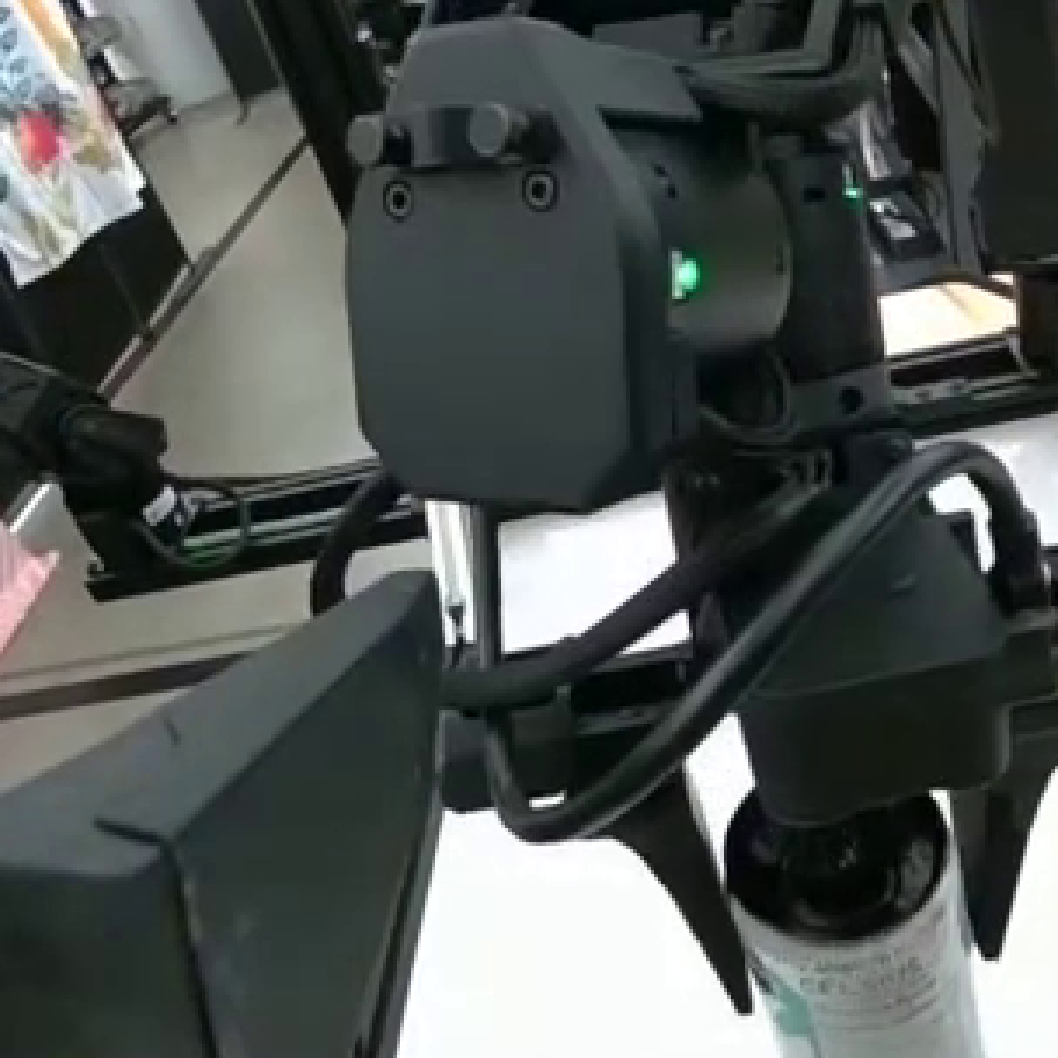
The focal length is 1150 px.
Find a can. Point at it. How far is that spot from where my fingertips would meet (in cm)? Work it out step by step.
Where the fingertips would meet: pixel (763, 648), depth ≈ 10.9 cm
Can: pixel (850, 917), depth ≈ 24.7 cm
Ahead = object depth - fingertip depth = 24.7 - 10.9 = 13.8 cm
Right of the fingertips ≈ 3.3 cm
Down from the fingertips ≈ 8.2 cm
Total distance = √(ahead² + right² + down²) = √(13.8² + 3.3² + 8.2²) = 16.4 cm
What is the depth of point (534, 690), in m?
0.237
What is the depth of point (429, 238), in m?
0.170
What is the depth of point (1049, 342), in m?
0.662
